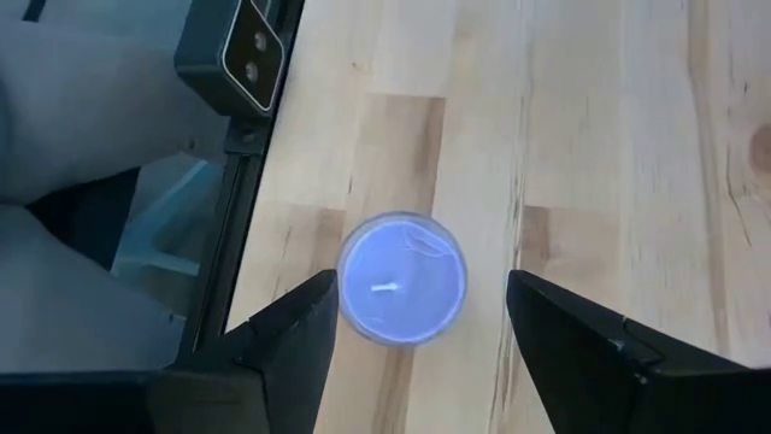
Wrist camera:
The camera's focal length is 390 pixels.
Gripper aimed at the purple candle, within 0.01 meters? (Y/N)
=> N
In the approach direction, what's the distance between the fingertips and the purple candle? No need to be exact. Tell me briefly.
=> The purple candle: 0.04 meters.
